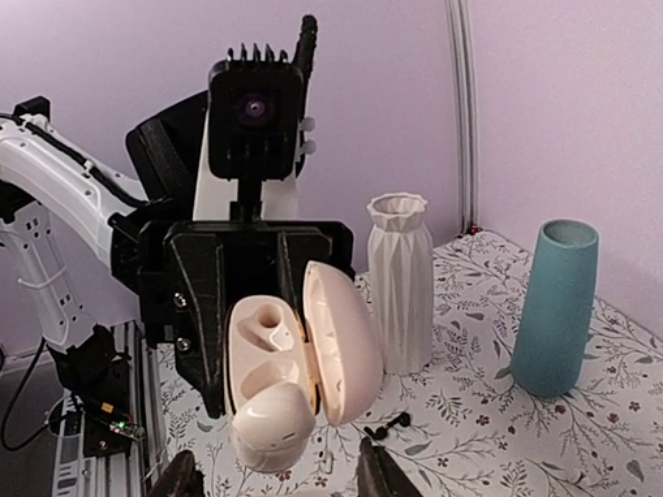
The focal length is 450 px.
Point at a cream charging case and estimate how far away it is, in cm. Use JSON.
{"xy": [282, 363], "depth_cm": 11.6}
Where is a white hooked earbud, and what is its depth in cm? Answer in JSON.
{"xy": [274, 426], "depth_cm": 8.7}
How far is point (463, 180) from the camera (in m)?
0.88
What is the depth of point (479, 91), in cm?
77.1
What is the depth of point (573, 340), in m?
0.43
